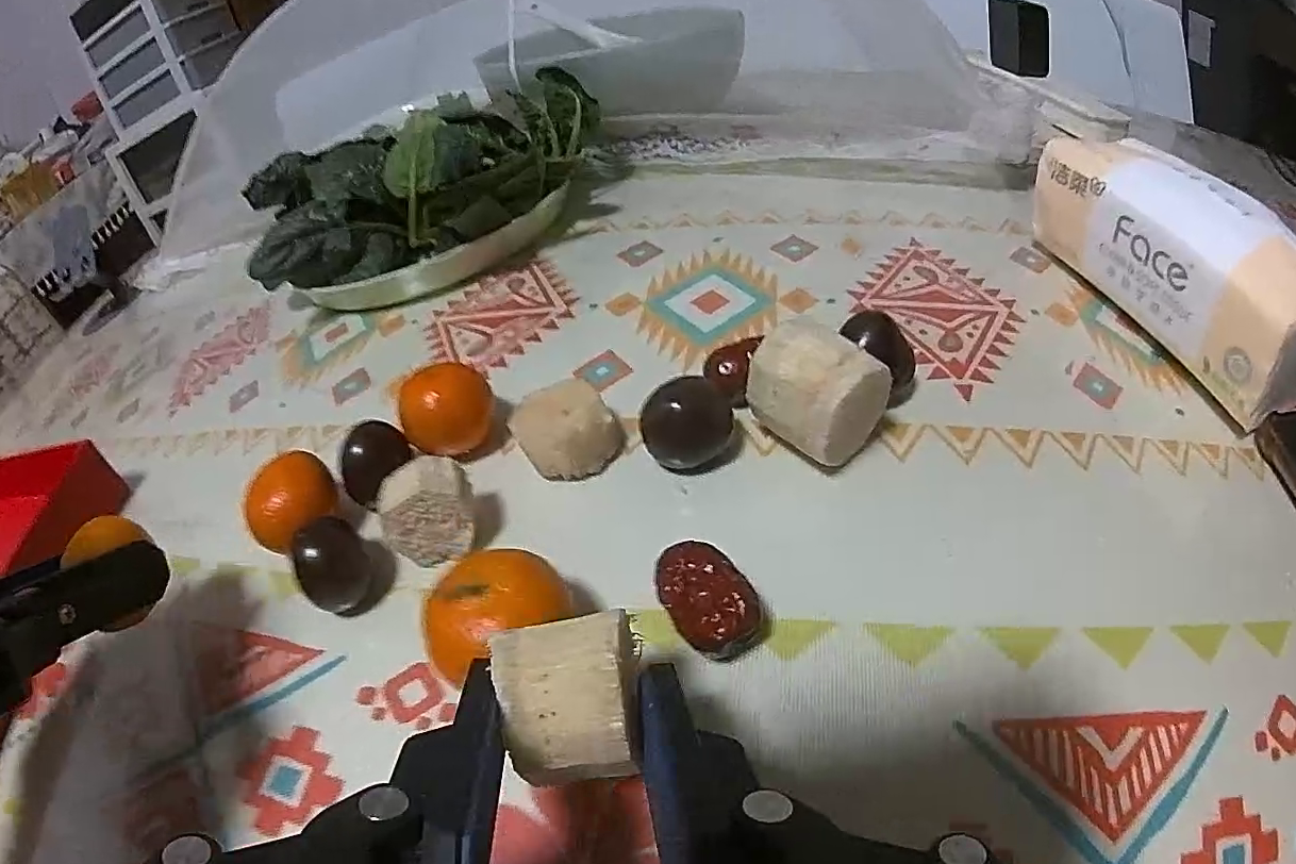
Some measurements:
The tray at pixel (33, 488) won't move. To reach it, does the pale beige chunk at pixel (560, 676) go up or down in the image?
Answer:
Up.
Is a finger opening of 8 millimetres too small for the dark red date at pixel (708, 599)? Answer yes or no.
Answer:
Yes.
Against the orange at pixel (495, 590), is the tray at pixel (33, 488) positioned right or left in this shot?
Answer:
Left.
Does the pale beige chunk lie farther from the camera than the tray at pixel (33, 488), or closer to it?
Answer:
Closer.
